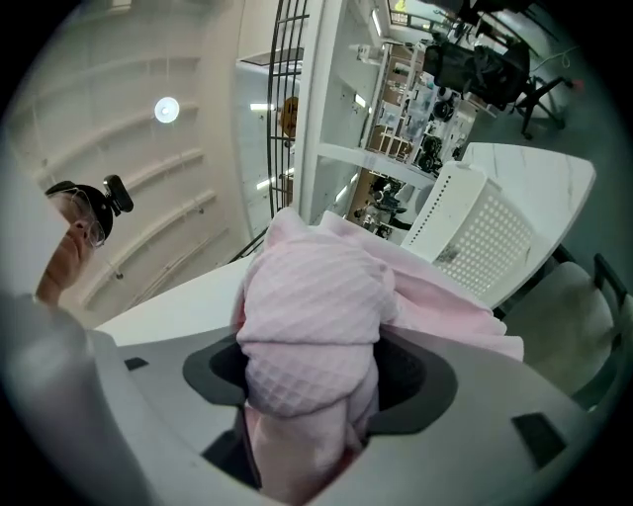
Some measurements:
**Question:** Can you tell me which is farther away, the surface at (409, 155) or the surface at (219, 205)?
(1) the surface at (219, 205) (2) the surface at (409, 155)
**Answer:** (1) the surface at (219, 205)

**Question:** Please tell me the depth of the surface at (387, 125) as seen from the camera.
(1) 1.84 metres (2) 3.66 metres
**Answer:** (1) 1.84 metres

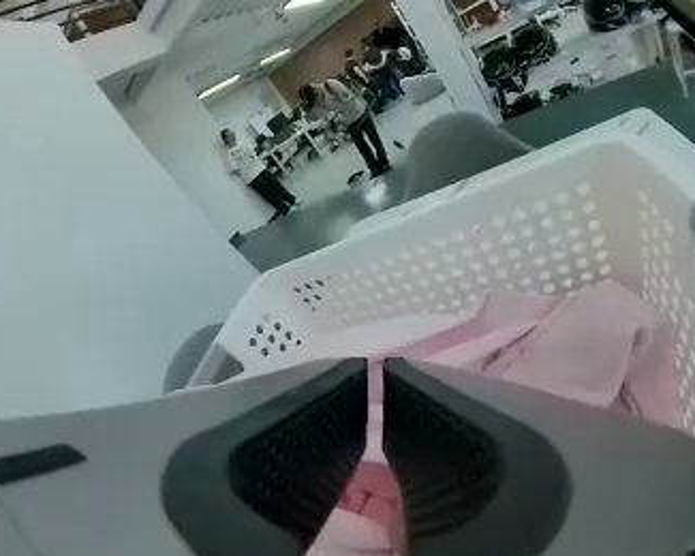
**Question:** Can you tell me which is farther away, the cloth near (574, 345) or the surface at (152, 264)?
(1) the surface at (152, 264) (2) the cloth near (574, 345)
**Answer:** (1) the surface at (152, 264)

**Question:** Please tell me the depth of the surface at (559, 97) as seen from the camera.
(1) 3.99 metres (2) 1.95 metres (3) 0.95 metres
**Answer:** (2) 1.95 metres

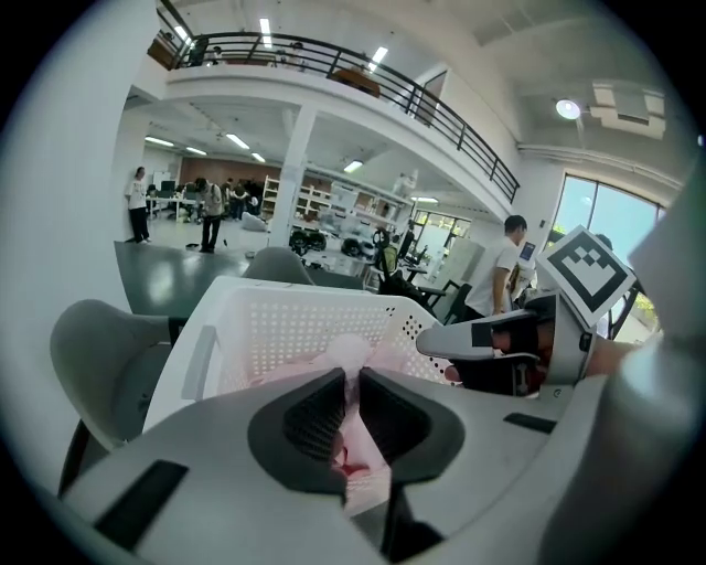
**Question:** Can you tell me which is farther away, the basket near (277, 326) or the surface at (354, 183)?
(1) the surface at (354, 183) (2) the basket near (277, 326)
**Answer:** (1) the surface at (354, 183)

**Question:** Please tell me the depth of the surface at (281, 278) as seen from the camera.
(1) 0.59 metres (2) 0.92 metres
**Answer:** (2) 0.92 metres

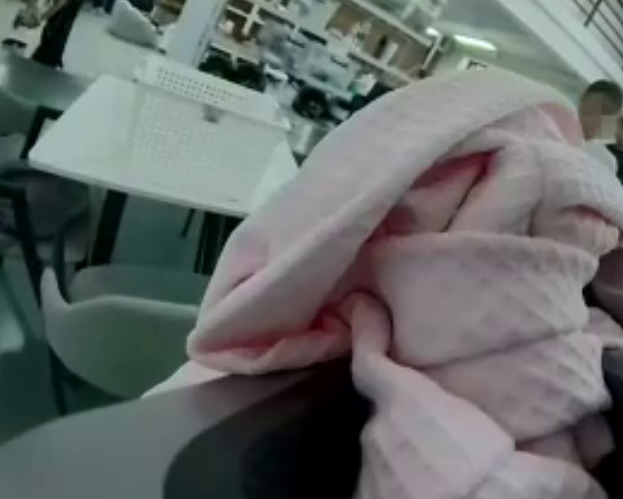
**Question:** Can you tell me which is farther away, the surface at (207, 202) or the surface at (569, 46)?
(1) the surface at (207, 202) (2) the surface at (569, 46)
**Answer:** (2) the surface at (569, 46)

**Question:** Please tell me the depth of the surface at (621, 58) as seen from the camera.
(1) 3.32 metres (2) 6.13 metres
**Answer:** (1) 3.32 metres

